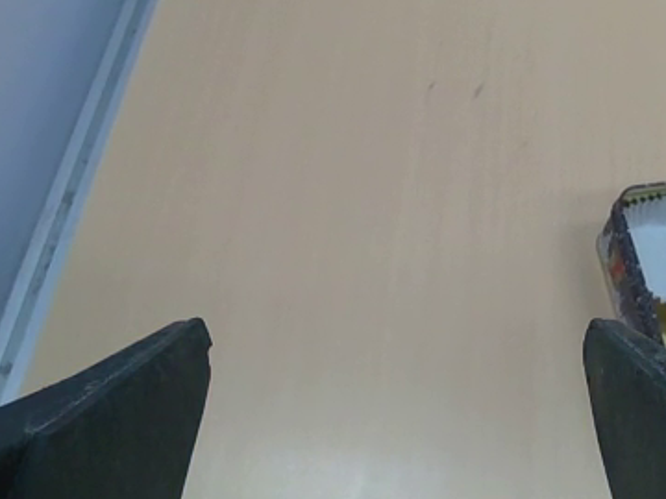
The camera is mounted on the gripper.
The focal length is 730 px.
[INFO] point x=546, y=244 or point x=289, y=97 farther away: point x=289, y=97
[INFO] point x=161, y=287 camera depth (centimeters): 46.1
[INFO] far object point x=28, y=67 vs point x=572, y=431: point x=28, y=67
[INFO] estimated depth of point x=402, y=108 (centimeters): 50.4
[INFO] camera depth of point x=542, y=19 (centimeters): 52.9
